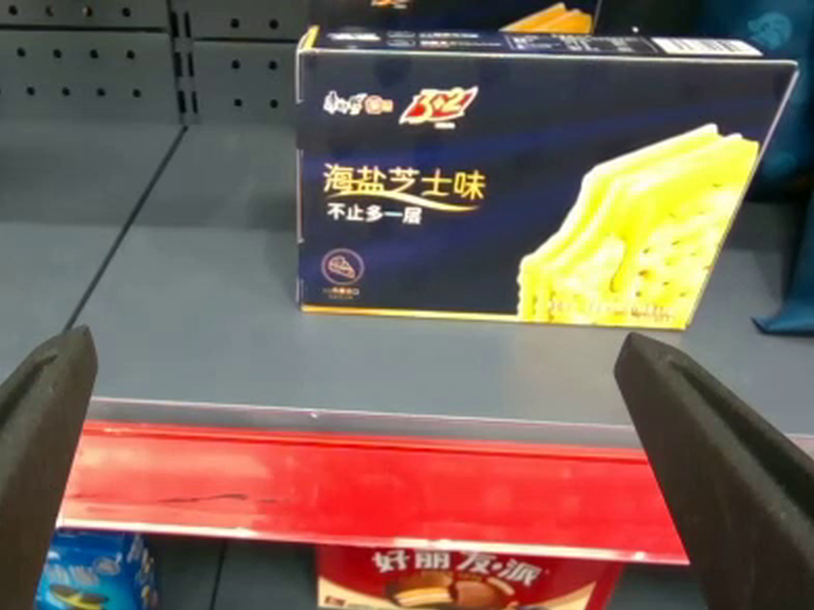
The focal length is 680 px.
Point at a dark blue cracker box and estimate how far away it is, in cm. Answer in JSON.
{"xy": [530, 162], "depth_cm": 24.0}
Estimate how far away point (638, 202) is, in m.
0.246
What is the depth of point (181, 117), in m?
0.453
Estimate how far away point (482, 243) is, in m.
0.262
